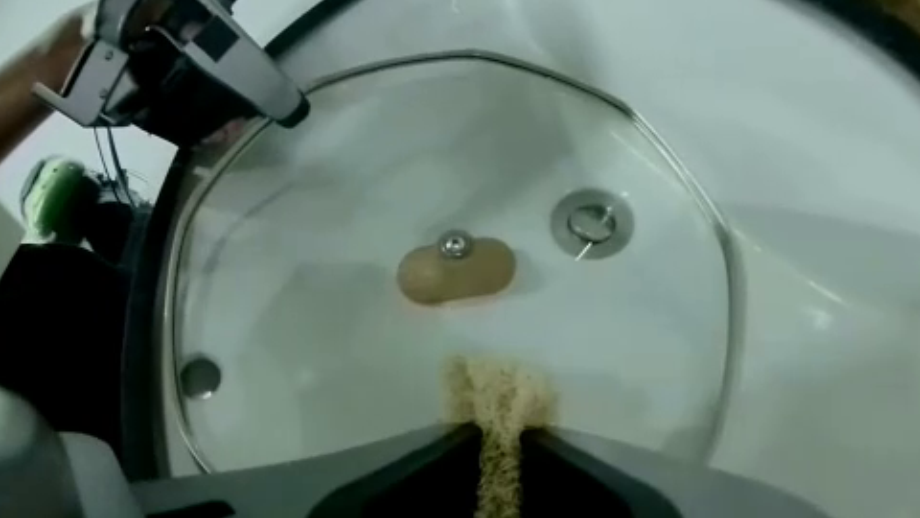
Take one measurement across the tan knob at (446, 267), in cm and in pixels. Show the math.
Actual size ≈ 7.6 cm
Edges: (398, 274), (513, 258)
Size in the image = √((513 - 398)² + (274 - 258)²) = 116 px
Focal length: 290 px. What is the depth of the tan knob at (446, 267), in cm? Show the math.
Depth = focal length × actual size / size in the image = 290 × 7.6 / 116 = 19.0 cm
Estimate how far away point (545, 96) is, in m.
0.223
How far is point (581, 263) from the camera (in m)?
0.188
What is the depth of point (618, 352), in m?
0.161
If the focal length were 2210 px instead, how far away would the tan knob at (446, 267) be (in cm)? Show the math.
Depth = focal length × actual size / size in the image = 2210 × 7.6 / 116 = 144.8 cm
